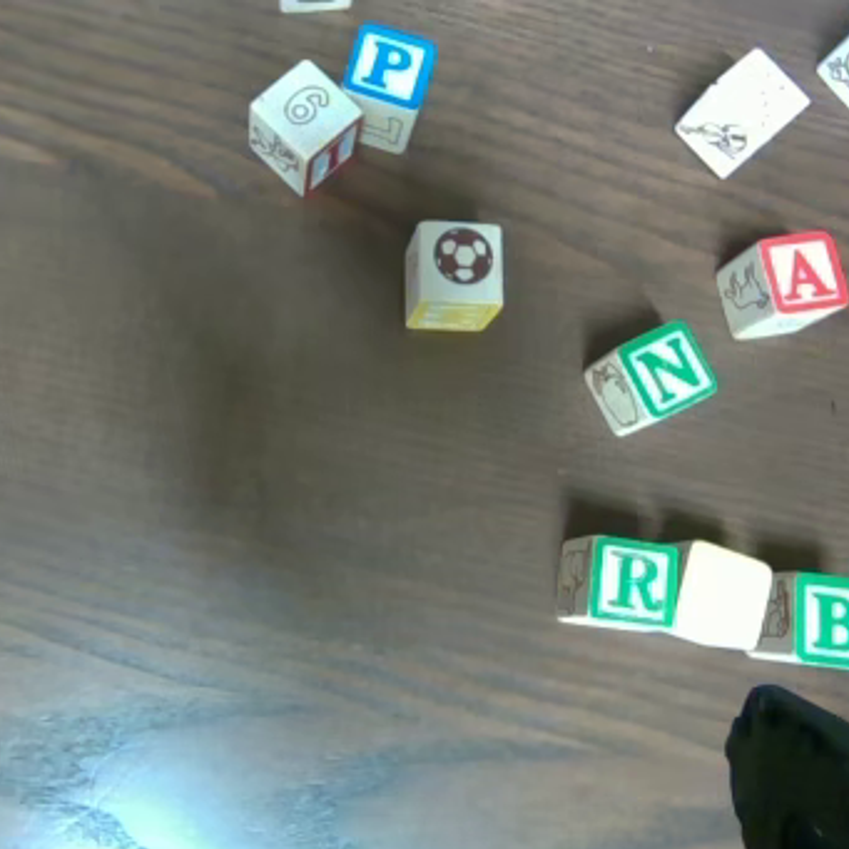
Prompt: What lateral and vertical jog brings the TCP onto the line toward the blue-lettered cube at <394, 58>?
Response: Right 1.0 inches, up 2.8 inches.

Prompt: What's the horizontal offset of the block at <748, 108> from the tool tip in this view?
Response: Right 6.4 inches.

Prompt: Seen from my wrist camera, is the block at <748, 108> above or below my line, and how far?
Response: Up 2.1 inches.

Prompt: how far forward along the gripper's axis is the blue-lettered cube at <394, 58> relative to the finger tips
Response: 10.2 inches.

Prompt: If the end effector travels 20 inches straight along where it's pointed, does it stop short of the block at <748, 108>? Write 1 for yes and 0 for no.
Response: 0

